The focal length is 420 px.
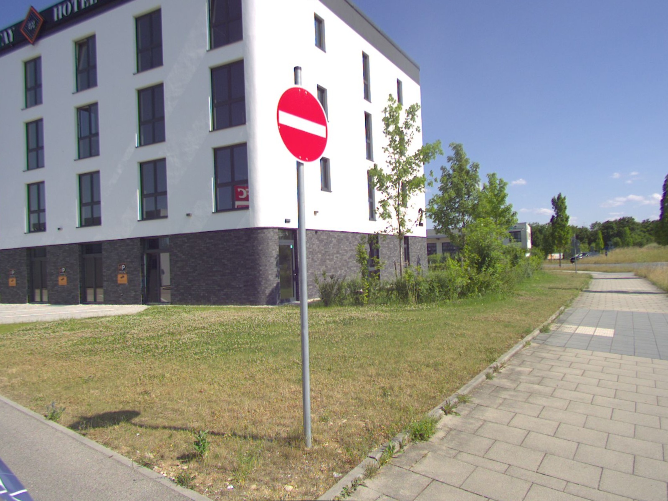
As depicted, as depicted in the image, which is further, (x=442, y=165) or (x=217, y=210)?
(x=442, y=165)

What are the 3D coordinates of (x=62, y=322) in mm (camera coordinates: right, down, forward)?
(-8615, 2234, 12850)

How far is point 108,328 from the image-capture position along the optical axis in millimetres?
10822

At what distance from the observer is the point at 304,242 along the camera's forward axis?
1720 centimetres

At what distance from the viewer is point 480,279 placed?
13515mm

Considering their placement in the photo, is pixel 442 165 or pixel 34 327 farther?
pixel 442 165

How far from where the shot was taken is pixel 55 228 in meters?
20.0

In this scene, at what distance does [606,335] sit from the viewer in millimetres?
7610

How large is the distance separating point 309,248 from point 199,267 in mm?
4548

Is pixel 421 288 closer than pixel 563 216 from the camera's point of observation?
Yes

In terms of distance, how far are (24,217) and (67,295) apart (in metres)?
5.17

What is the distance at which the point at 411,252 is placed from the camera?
26.7 m

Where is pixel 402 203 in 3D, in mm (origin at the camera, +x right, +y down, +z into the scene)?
(2304, -1531, 14250)

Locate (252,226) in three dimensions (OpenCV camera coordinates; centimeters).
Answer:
(-307, -86, 1551)

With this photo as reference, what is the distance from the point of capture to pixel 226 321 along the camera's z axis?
35.7 ft

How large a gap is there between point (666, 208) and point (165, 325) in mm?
27894

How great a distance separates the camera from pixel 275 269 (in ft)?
51.2

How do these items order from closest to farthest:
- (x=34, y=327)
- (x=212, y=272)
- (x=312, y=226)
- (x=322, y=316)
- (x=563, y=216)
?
(x=322, y=316), (x=34, y=327), (x=212, y=272), (x=312, y=226), (x=563, y=216)

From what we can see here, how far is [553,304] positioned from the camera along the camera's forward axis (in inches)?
460

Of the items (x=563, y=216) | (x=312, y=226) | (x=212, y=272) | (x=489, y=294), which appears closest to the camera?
(x=489, y=294)

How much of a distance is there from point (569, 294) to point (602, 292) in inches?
117

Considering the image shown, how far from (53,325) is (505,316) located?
12775mm

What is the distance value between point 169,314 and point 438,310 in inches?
338
